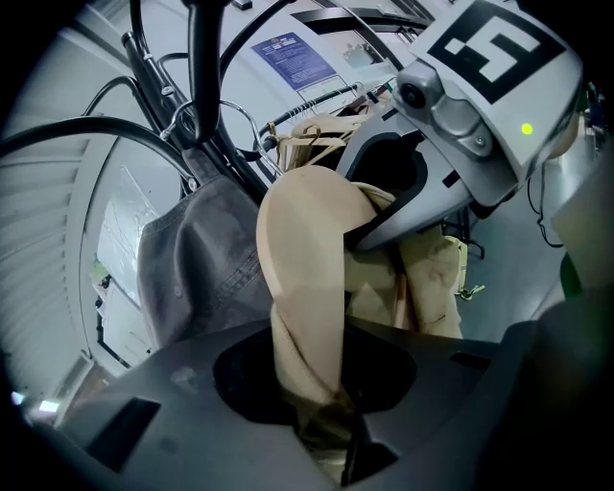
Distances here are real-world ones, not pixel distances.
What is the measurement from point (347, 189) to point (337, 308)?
88mm

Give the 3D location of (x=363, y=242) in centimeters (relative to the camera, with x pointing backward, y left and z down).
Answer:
(-10.9, -4.2, -0.2)

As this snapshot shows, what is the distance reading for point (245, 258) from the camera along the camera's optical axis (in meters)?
0.087

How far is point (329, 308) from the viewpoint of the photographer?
0.246 ft

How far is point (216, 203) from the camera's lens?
0.087 meters

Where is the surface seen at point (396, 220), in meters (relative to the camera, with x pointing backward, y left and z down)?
(-0.089, -0.059, -0.017)

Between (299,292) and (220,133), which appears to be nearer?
(299,292)

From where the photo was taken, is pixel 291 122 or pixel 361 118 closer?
pixel 361 118

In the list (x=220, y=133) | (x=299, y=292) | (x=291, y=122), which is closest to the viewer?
(x=299, y=292)

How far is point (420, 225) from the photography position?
0.255ft

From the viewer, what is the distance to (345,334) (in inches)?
2.91

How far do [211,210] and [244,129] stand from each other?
782 millimetres

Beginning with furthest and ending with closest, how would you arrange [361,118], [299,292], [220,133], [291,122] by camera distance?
[291,122] → [361,118] → [220,133] → [299,292]

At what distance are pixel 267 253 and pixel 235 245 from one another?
30 mm

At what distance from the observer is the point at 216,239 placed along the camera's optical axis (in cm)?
8.1

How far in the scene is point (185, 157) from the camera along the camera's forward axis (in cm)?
8.2

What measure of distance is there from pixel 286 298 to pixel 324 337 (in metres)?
0.029

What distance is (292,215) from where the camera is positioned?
8.0 centimetres

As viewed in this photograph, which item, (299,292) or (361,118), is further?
(361,118)

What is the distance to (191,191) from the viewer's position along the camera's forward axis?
9.6 cm

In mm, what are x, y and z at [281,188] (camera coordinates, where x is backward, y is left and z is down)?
(-81, 16, -33)

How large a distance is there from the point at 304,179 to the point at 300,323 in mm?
86

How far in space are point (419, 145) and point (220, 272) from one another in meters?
0.155
